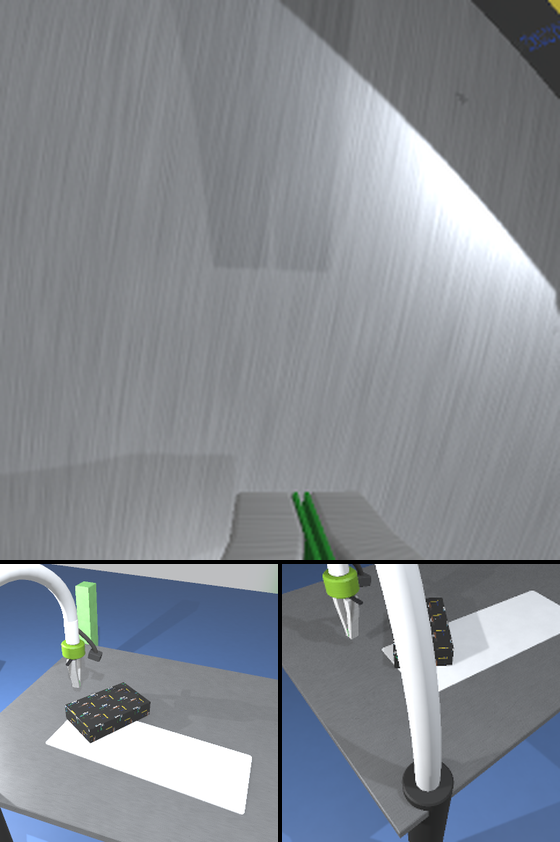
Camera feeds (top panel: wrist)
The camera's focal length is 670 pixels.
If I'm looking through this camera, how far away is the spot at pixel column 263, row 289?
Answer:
13.9 centimetres.
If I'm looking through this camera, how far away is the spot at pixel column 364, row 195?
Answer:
13.9 centimetres.
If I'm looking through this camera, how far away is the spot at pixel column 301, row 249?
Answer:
13.8 centimetres.
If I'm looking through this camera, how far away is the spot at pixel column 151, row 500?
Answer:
14.2 centimetres.
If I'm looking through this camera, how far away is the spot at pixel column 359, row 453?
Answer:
14.6 centimetres.
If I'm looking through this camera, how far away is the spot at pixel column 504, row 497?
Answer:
15.3 centimetres.
